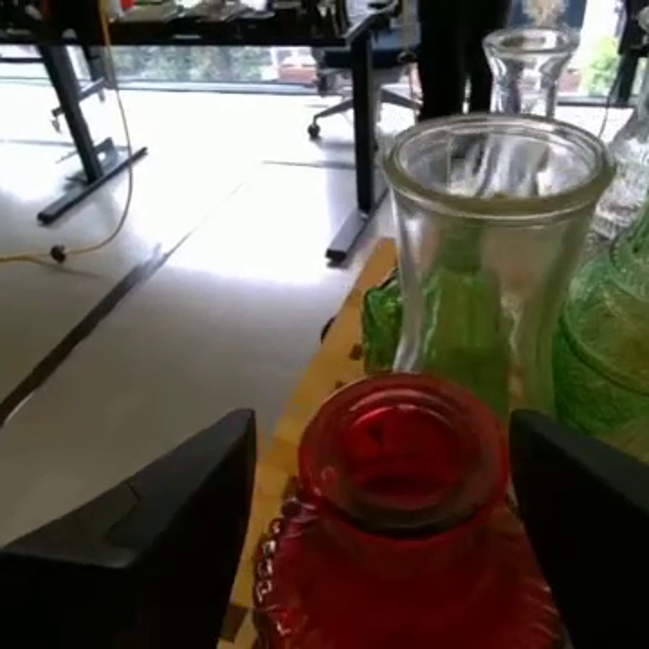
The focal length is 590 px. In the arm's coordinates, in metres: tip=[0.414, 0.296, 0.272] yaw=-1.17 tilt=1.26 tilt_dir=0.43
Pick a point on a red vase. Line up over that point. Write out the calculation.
Red vase: pixel (402, 487)
Spot straight below the gripper: (380, 432)
Offset right in the picture ≈ 0.003 m
Offset up in the picture ≈ -0.019 m
Picture right, in the arm's axes = (cos(yaw), sin(yaw)) = (cos(-1.17), sin(-1.17)) = (0.390, -0.921)
Picture up, in the arm's axes = (-sin(yaw), cos(yaw)) = (0.921, 0.390)
Move = offset right * picture right + offset up * picture up = 0.003 * (0.390, -0.921) + (-0.019) * (0.921, 0.390) = (-0.016, -0.010) m
Target = tip + move = (0.414, 0.296) + (-0.016, -0.010) = (0.398, 0.286) m
Distance to move = sqrt((-0.016)^2 + (-0.010)^2) = 0.019 m
Lined up before moving (within 0.02 m)? 0.019 < 0.02, so yes
